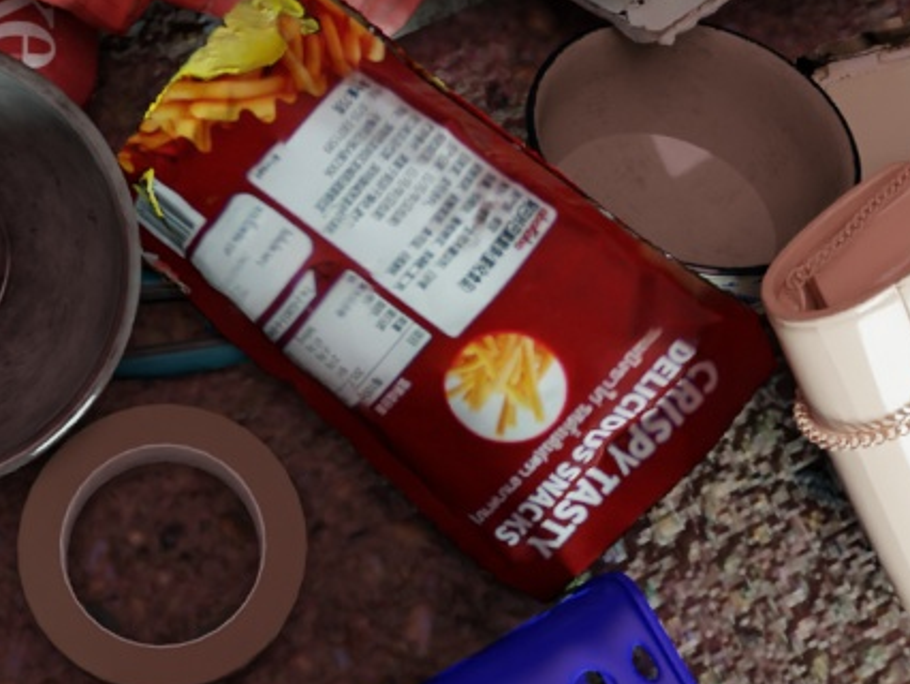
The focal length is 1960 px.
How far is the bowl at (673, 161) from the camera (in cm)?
67.9
